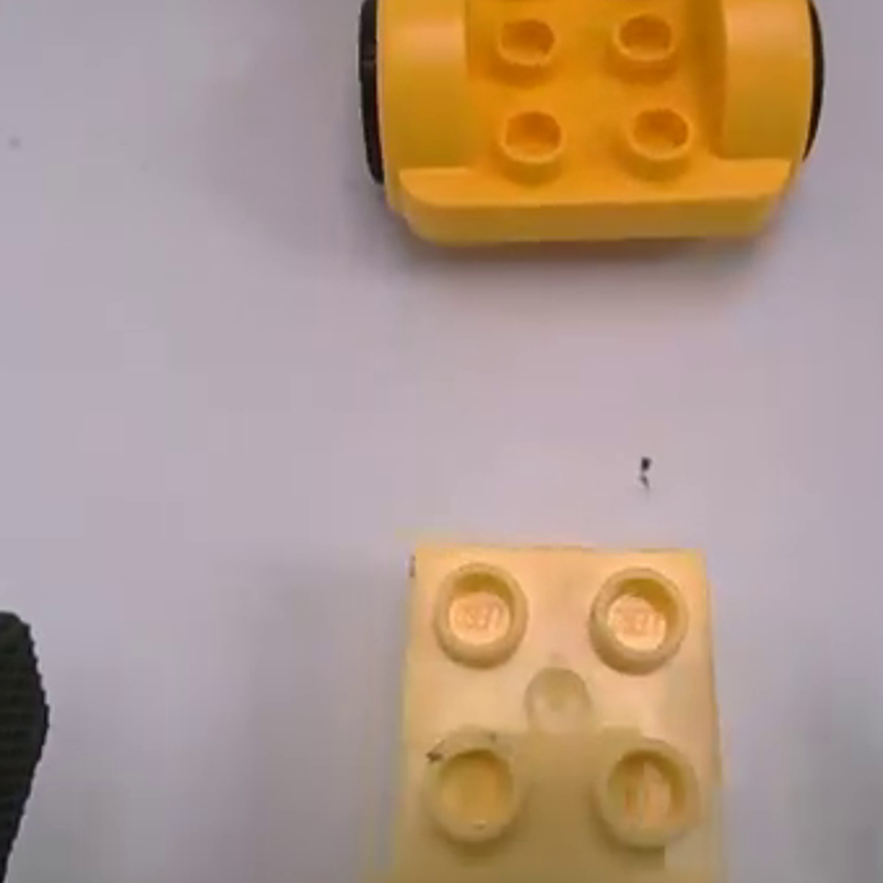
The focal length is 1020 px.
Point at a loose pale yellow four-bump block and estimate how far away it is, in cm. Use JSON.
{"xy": [559, 770], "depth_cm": 9.9}
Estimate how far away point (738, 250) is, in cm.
14.9
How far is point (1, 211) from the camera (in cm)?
15.4
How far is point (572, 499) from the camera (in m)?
0.132
